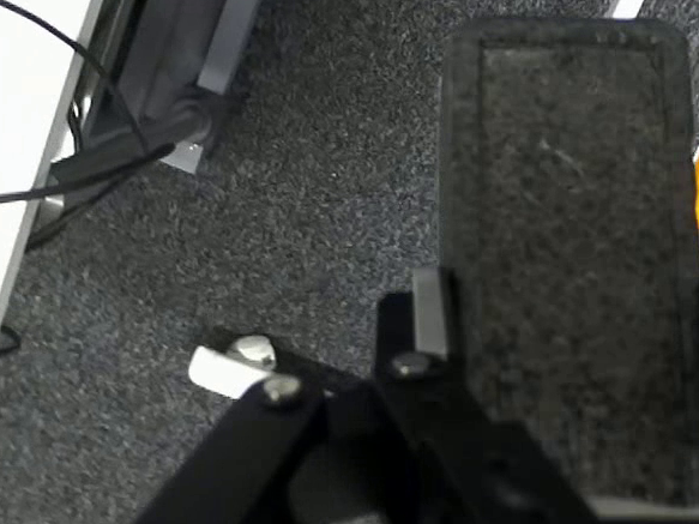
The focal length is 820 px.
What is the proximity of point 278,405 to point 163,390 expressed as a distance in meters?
1.33

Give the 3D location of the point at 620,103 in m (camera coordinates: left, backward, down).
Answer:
(-0.055, -0.163, -0.032)

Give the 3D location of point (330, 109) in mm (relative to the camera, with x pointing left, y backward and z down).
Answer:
(28, -1263, -236)

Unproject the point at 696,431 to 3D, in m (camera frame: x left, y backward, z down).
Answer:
(-0.065, -0.150, 0.031)

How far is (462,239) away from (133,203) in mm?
1216

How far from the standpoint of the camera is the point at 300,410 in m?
0.12

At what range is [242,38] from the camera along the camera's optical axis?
3.826 ft

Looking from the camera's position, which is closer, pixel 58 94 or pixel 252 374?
pixel 58 94

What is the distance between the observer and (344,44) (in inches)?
48.64

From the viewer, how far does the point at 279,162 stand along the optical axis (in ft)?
4.23

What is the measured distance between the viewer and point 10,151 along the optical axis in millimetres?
529

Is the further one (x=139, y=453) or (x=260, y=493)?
(x=139, y=453)

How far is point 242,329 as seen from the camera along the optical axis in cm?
136.7

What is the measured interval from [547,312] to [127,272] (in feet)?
4.12

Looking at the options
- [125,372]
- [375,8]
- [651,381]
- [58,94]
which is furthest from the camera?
[125,372]

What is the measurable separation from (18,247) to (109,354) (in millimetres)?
865

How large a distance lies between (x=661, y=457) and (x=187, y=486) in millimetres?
90

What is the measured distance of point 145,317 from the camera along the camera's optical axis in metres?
1.37

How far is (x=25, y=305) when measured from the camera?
1.37 meters

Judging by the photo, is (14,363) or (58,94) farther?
(14,363)

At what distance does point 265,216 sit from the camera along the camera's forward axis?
131.4cm

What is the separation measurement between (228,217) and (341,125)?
0.23 meters

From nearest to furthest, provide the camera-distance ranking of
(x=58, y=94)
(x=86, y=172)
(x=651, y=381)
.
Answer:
(x=651, y=381) < (x=58, y=94) < (x=86, y=172)
